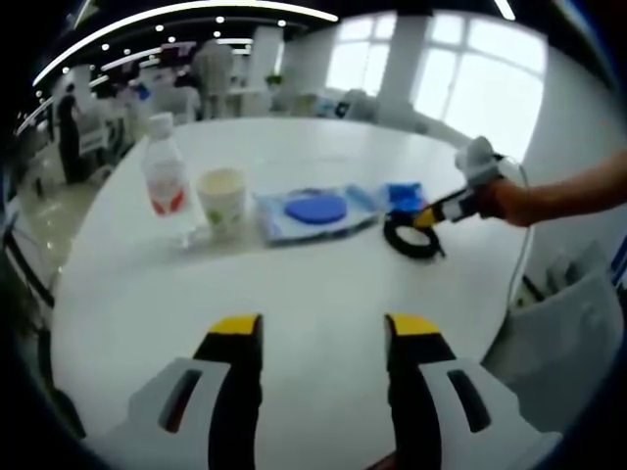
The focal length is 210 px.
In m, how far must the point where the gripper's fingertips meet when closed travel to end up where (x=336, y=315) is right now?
0.095

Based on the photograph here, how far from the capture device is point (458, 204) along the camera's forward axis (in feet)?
0.885

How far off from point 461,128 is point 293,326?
2.678m

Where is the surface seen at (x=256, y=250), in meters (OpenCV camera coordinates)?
(-0.084, 0.025, 0.259)

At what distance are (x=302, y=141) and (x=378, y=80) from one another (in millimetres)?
3079

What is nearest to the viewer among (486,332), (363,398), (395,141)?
(363,398)

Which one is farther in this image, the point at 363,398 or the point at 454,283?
the point at 454,283

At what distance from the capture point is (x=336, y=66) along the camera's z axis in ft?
10.885

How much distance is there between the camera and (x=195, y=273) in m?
0.210

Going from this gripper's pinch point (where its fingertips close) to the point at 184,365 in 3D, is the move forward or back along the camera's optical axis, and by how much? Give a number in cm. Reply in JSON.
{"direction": "back", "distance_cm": 6.9}

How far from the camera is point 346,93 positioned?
8.160ft

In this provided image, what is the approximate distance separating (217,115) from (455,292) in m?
2.715

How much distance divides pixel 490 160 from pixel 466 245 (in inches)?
7.72

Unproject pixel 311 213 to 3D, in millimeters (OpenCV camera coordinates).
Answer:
(-16, -25, 315)

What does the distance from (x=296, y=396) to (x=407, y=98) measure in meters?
3.200

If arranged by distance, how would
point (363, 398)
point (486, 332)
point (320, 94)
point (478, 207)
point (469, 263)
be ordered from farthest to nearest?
point (320, 94) > point (469, 263) > point (478, 207) > point (486, 332) > point (363, 398)

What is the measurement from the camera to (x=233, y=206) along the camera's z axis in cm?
23.3

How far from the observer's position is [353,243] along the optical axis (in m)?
0.303

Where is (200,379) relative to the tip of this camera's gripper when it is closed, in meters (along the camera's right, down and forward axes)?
(-0.041, 0.003, -0.074)

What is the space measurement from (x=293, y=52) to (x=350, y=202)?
5.584m

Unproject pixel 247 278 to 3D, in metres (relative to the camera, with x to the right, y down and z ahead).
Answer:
(-0.085, 0.055, 0.224)

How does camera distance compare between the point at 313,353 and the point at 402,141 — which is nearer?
the point at 313,353

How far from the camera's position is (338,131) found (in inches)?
34.01

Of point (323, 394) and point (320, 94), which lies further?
point (320, 94)

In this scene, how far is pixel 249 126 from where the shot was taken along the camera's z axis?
735mm

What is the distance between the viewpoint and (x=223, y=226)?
247 millimetres

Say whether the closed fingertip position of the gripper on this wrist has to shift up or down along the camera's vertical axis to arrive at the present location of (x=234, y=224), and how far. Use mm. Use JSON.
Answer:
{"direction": "up", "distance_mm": 58}
